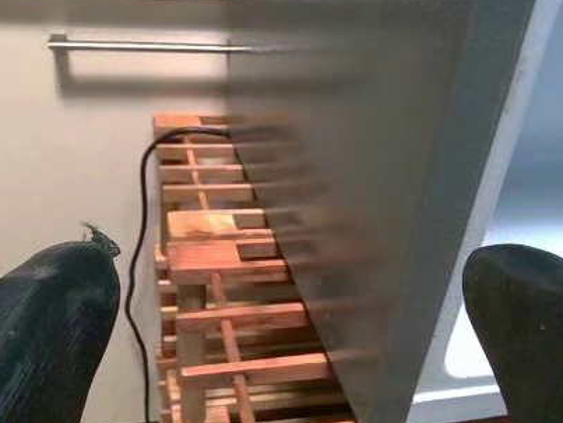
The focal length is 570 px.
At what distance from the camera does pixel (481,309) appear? That's 9.9 cm.
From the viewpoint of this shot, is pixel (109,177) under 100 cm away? yes
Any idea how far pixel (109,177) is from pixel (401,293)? Approximately 48.2 cm.
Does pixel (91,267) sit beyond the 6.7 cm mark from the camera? yes
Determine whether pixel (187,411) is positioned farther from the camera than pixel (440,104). yes
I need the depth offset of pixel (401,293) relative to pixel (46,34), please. My estimate is -30.6 cm.
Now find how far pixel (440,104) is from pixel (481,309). 11.8 cm or so.
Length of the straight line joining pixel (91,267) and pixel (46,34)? About 54.2 cm.
